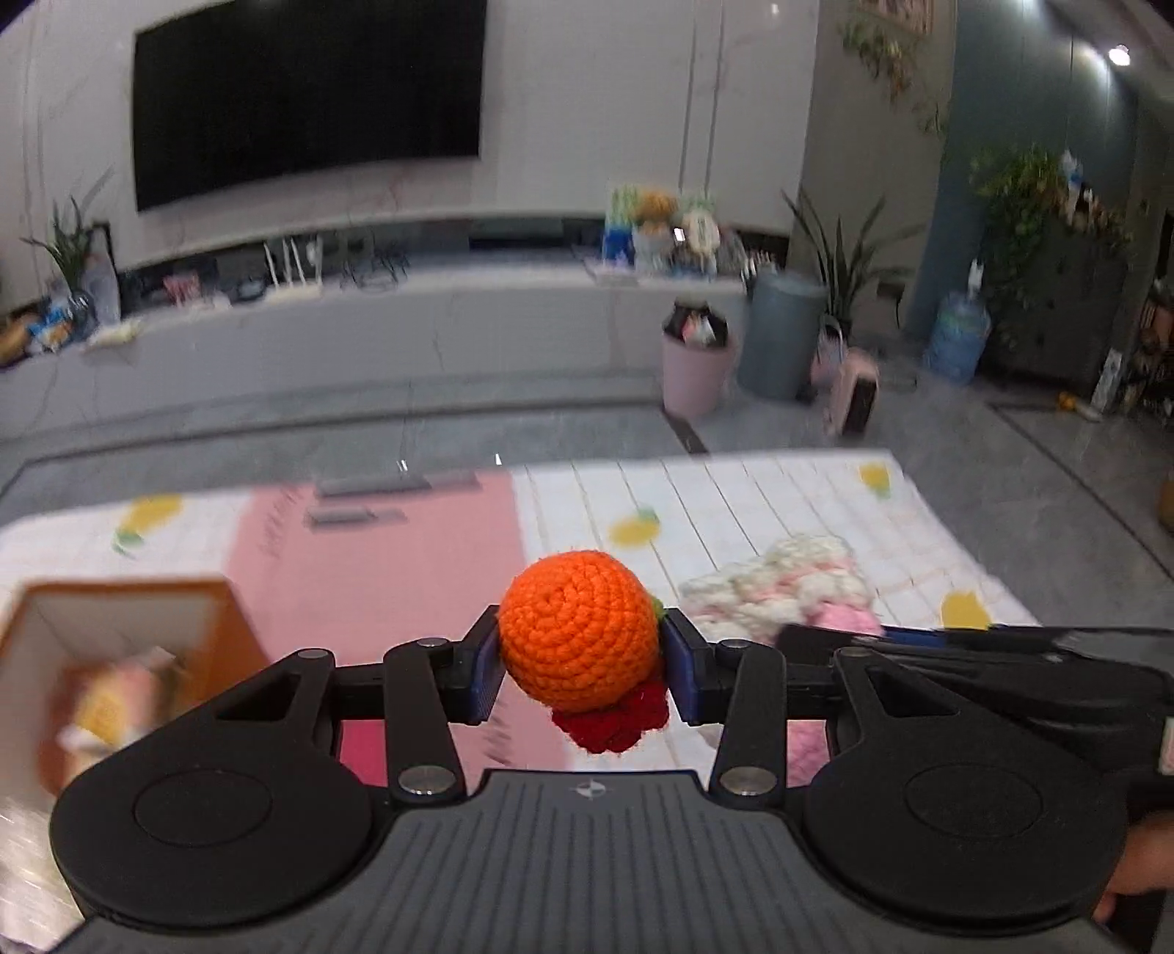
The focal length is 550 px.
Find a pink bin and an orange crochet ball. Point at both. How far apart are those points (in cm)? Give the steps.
Pink bin: at (694, 363), depth ≈ 142.0 cm
Orange crochet ball: at (578, 630), depth ≈ 11.4 cm
Offset across the image ≈ 46.0 cm
Depth offset = 142.0 - 11.4 = 130.6 cm
Straight-line distance = √(offset across the image² + depth offset²) = √(46.0² + 130.6²) = 138.5 cm
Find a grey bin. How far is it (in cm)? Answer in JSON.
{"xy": [782, 330], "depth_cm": 157.9}
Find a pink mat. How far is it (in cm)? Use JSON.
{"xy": [382, 558], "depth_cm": 44.0}
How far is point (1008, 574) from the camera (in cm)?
111.1
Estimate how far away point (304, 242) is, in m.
1.482
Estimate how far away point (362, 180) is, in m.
1.427
